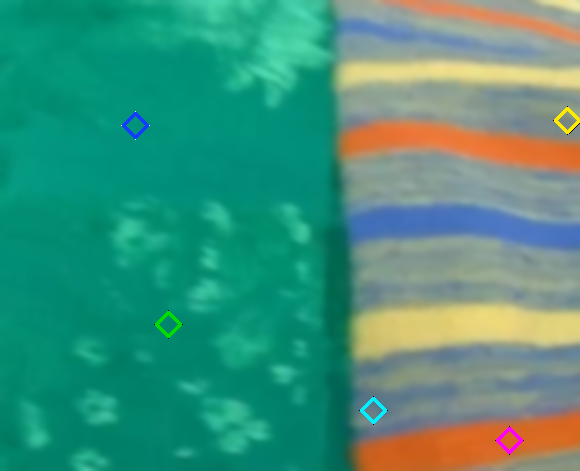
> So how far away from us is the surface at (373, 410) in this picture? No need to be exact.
It's roughly 11 centimeters from the lens.
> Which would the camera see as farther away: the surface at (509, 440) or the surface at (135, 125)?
The surface at (135, 125) is the more distant one.
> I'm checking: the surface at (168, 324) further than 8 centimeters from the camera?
Yes
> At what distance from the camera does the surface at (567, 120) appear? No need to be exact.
Somewhere near 15 centimeters.
